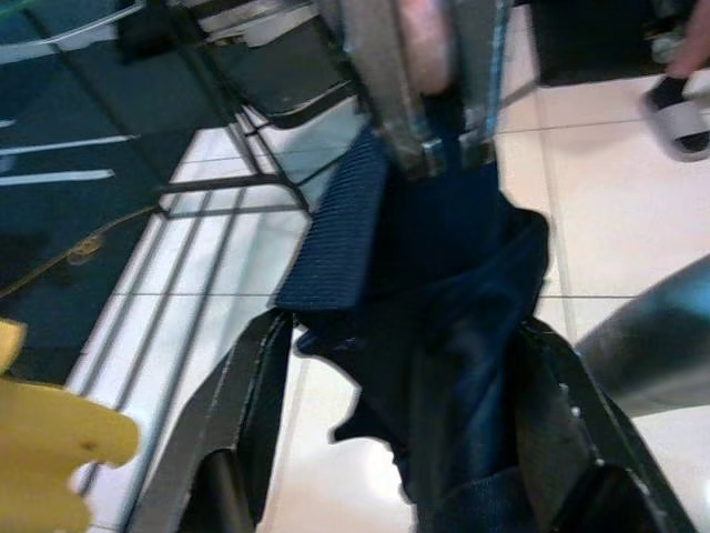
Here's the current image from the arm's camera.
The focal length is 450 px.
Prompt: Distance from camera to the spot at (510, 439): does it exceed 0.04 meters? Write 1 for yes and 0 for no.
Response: 1

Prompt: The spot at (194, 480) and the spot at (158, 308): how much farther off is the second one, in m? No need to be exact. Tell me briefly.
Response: Depth difference is 1.05 meters.

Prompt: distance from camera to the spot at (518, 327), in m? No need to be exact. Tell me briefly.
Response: It's 0.10 meters away.

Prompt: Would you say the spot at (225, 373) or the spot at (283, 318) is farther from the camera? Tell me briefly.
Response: I think the spot at (283, 318).

